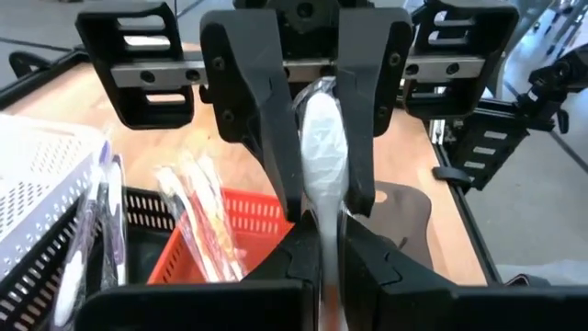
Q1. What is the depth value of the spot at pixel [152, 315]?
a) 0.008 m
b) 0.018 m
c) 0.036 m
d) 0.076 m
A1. c

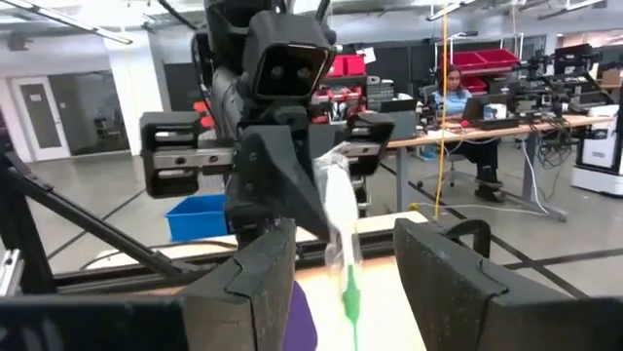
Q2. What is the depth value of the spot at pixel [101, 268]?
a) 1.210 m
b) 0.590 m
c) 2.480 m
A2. b

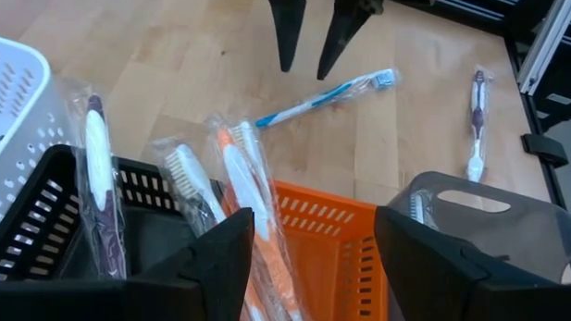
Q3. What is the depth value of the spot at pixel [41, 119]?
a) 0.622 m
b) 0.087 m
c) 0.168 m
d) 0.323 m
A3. c

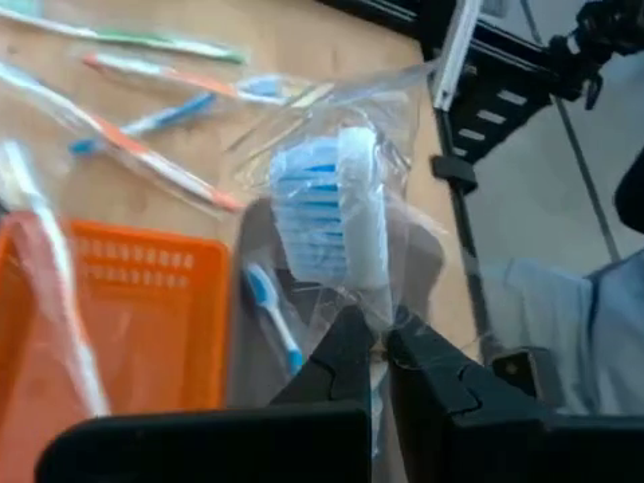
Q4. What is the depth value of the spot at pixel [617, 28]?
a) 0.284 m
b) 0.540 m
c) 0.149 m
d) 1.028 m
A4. b

